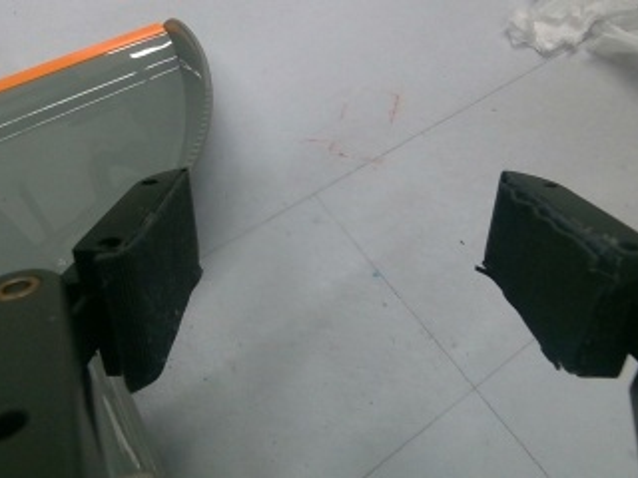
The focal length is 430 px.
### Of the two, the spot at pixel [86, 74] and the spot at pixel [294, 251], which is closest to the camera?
The spot at pixel [294, 251] is closer.

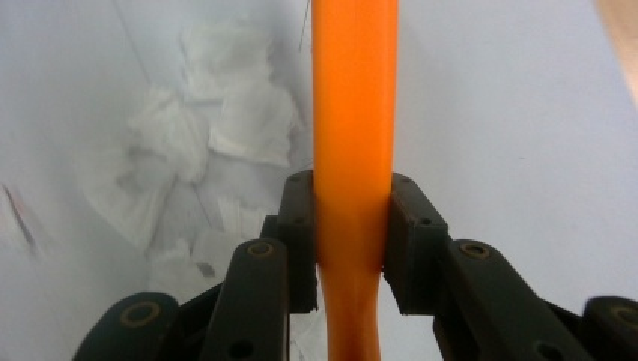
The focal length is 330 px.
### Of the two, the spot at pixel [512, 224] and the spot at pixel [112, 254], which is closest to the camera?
The spot at pixel [112, 254] is closer.

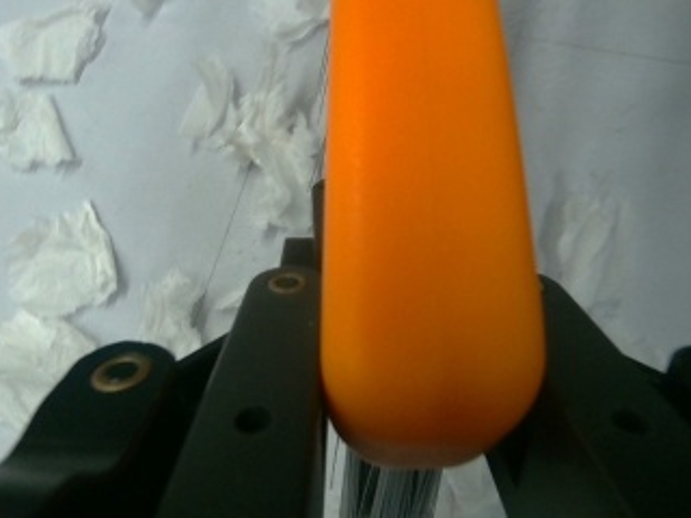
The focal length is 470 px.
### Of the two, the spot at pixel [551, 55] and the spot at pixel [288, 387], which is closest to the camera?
The spot at pixel [288, 387] is closer.

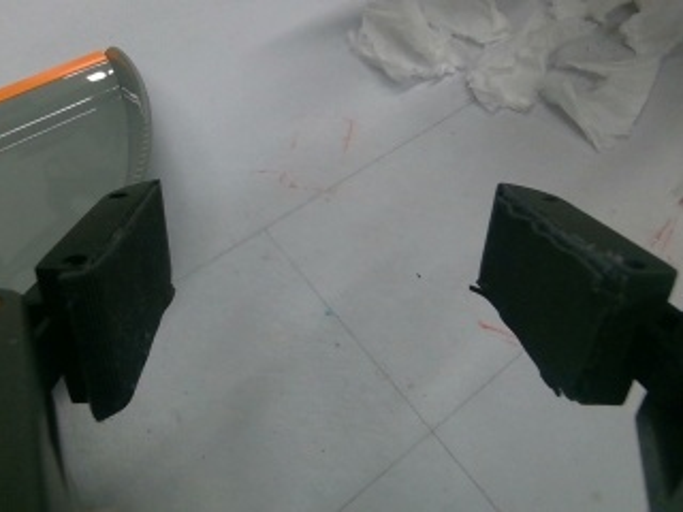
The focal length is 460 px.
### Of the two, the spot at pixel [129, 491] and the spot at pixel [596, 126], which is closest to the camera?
The spot at pixel [129, 491] is closer.

